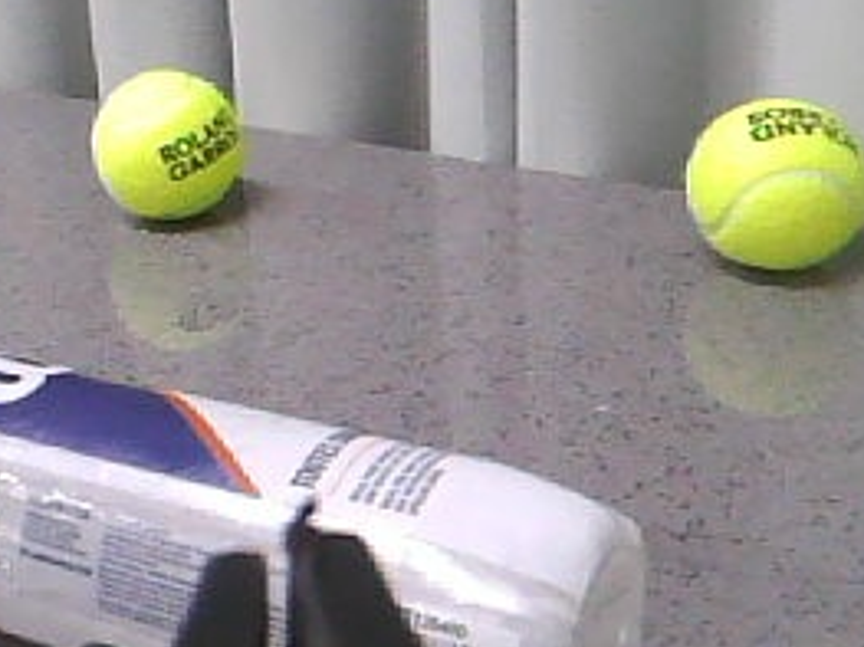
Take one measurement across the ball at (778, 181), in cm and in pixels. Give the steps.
Physical size ~ 6.5 cm
Opposite edges: (778, 100), (778, 270)
Apparent size = 270 - 100 = 170 px
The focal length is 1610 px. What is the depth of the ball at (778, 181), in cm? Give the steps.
Depth = focal length * physical size / apparent size = 1610 * 6.5 / 170 = 61.6 cm
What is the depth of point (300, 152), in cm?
80.3
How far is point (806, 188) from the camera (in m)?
0.599
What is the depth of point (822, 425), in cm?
52.6
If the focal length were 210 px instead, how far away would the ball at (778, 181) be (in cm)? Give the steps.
Depth = focal length * physical size / apparent size = 210 * 6.5 / 170 = 8.0 cm
